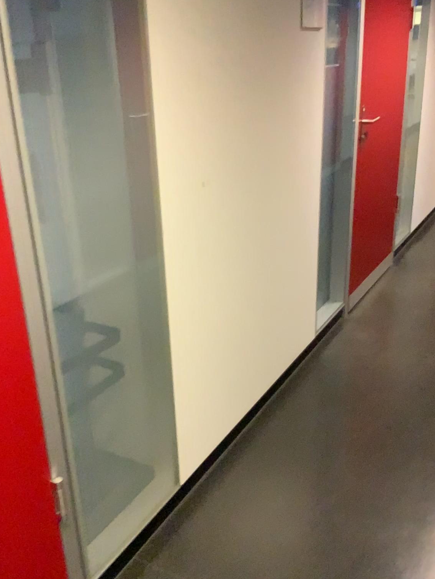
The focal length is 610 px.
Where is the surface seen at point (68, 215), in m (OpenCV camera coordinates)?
(-0.34, -0.17, 1.42)

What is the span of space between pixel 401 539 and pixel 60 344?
1235mm

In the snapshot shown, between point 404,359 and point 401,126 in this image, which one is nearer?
point 404,359

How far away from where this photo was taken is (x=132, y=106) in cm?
163

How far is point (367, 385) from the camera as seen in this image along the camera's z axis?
9.08 ft

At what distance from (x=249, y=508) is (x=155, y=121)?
4.21 ft

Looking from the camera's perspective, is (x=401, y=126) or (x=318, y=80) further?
(x=401, y=126)

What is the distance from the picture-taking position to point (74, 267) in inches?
56.2

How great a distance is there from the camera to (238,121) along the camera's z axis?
200 centimetres

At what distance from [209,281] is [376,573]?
1011 mm

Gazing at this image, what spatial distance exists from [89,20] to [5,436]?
0.93 metres

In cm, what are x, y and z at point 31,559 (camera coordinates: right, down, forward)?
(-44, 64, 144)

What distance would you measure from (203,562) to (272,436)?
690 mm

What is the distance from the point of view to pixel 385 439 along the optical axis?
238 cm

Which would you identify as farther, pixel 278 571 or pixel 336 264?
pixel 336 264

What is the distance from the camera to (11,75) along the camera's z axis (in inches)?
46.9

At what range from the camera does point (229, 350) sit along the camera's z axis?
7.30 ft

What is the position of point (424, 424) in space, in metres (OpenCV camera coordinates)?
(0.84, 0.55, 2.46)

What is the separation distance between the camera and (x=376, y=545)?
1882 millimetres

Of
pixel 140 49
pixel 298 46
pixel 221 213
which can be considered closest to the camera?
pixel 140 49

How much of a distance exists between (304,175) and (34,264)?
1.54 metres

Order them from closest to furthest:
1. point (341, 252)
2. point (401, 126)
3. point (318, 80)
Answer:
point (318, 80) → point (341, 252) → point (401, 126)

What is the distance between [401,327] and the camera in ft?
10.9
